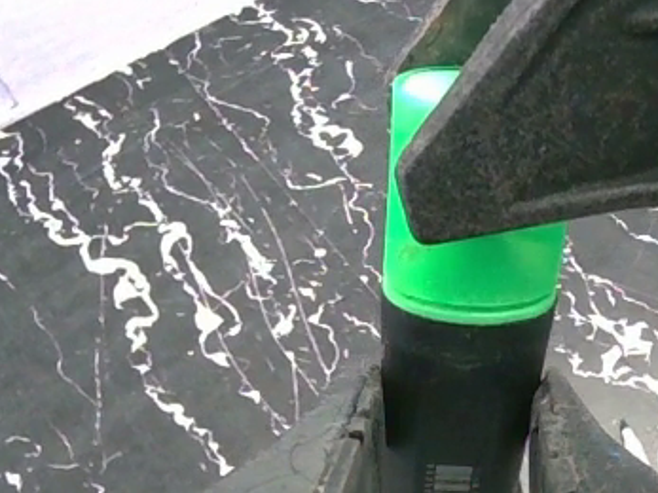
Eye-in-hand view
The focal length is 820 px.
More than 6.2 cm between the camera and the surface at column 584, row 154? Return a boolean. True
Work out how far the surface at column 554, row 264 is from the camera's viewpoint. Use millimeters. 120 mm
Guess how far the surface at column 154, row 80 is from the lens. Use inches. 25.9 in
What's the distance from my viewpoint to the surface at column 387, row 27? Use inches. 25.5 in
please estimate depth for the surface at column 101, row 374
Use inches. 19.9 in
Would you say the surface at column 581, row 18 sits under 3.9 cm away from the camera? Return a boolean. False
